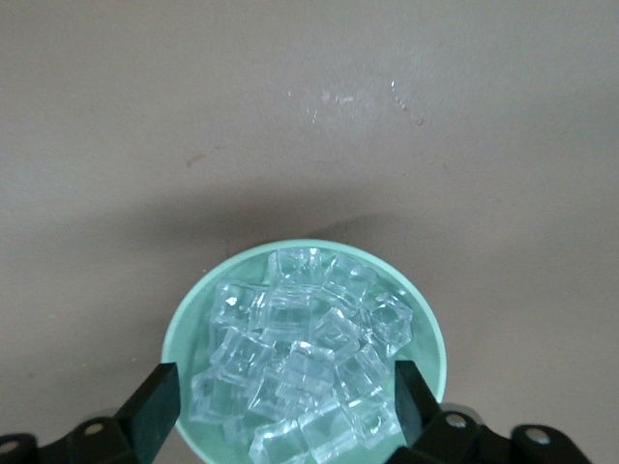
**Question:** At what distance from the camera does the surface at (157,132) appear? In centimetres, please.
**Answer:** 20.0 centimetres

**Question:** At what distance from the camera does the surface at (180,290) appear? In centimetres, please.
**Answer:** 21.7 centimetres

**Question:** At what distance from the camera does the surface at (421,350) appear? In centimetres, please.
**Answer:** 17.7 centimetres

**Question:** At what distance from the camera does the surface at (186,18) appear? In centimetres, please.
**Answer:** 19.0 centimetres

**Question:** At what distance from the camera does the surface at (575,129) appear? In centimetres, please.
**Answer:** 20.3 centimetres

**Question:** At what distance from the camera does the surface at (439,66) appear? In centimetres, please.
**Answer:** 19.6 centimetres

